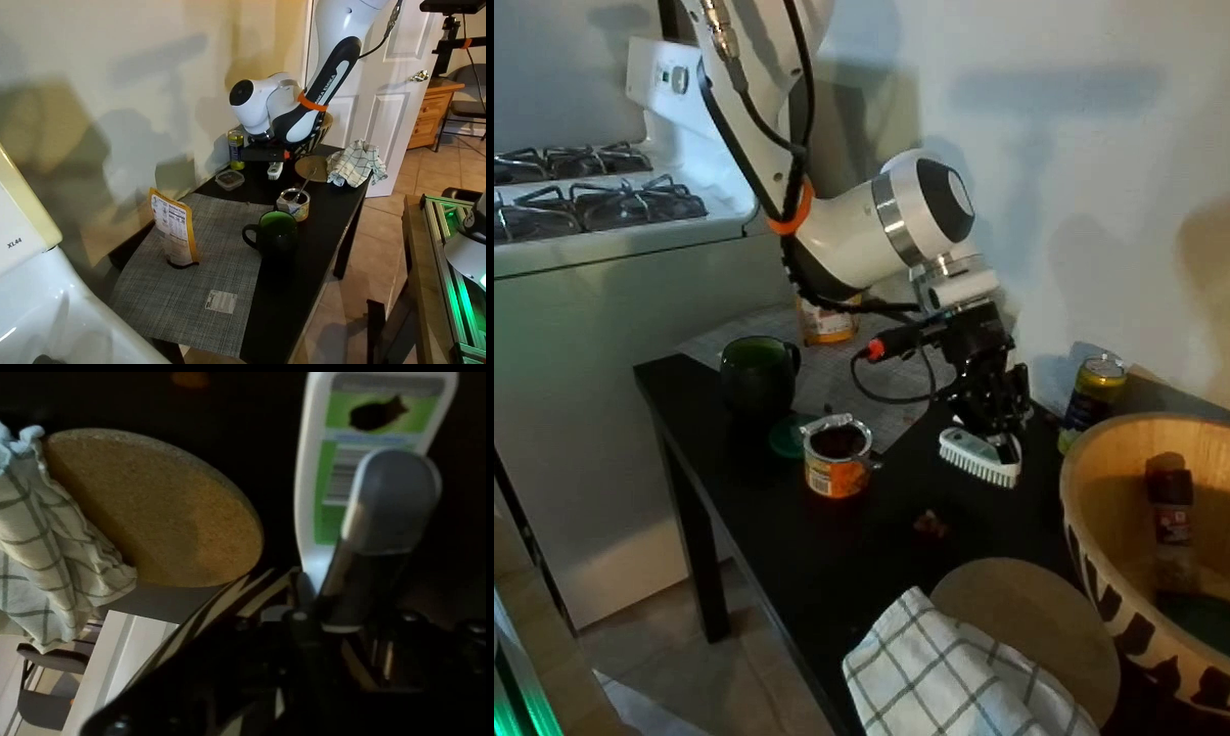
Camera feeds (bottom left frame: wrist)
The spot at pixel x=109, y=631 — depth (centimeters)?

Looks like 131.3 cm.

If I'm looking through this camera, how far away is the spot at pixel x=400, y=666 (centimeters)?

12.6 cm, roughly.

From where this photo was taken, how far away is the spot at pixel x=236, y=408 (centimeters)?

It's 20.7 cm away.

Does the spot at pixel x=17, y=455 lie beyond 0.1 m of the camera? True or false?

True.

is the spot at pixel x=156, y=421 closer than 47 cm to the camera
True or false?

True.

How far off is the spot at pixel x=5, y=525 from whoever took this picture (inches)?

9.9 in, roughly.

